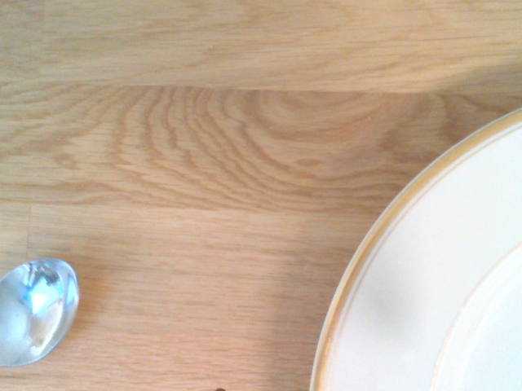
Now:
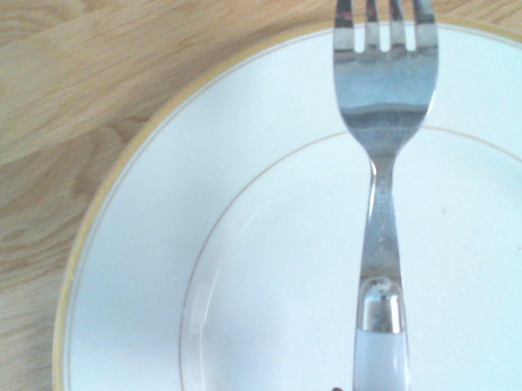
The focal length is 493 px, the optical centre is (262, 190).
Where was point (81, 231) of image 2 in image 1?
[405, 194]
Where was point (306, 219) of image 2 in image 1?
out of view
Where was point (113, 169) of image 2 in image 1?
[460, 146]
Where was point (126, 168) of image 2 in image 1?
[474, 151]
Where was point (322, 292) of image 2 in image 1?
out of view
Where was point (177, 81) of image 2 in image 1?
out of view
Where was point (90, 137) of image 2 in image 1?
[417, 99]
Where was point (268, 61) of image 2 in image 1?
out of view
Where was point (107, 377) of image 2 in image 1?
[376, 342]
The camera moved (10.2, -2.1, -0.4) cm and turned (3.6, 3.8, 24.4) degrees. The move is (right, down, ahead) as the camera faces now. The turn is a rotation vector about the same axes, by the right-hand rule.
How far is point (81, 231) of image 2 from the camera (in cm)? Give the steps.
Same point in image 1: (405, 194)
Lens distortion: small
With the camera's turn undone = (405, 194) rotated by (-3.6, -3.8, -24.4) degrees = (367, 172)
Disparity in x = 367 - 81 = 286 px
Pixels from centre = 367 - 262 = 105 px
Depth = (focal length × move right - pixels from centre × move ahead) / disparity = (493 × 10.2 - 105 × (-0.4)) / 286 = (5028.6 - (-42)) / 286 = 5070.6 / 286 = 17.7 cm
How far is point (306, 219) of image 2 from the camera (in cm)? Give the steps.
Same point in image 1: out of view, so can't triangulate
Depth ≈ 19.4 cm
